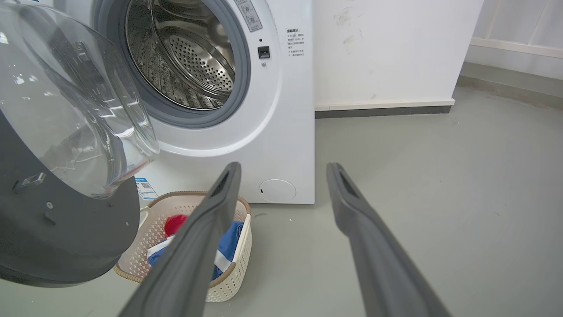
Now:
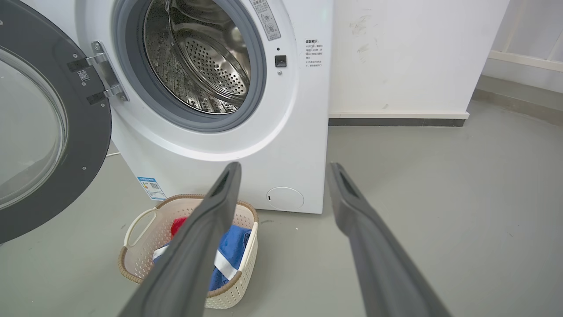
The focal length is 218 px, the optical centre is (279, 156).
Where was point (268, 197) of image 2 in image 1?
[260, 190]
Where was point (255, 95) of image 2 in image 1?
[240, 88]
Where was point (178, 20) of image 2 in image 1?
[162, 17]
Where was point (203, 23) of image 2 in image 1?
[186, 20]
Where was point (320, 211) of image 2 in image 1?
[312, 201]
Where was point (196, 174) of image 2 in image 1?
[187, 171]
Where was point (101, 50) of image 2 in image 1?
[84, 50]
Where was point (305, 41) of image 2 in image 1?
[286, 31]
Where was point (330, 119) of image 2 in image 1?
[317, 112]
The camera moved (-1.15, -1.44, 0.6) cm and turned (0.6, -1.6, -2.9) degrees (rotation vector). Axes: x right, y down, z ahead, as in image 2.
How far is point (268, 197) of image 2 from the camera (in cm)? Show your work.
Match in image 1: (260, 190)
Lens distortion: small
With the camera's turn undone = (260, 190) rotated by (-0.6, 1.6, 2.9) degrees = (264, 191)
Disparity in y = 191 − 197 = -6 px, too small to triangulate
Depth ≈ 65.7 cm
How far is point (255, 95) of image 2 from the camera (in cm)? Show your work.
Match in image 1: (240, 88)
Lens distortion: small
With the camera's turn undone = (240, 88) rotated by (-0.6, 1.6, 2.9) degrees = (250, 89)
Disparity in y = 89 − 95 = -6 px, too small to triangulate
Depth ≈ 47.6 cm
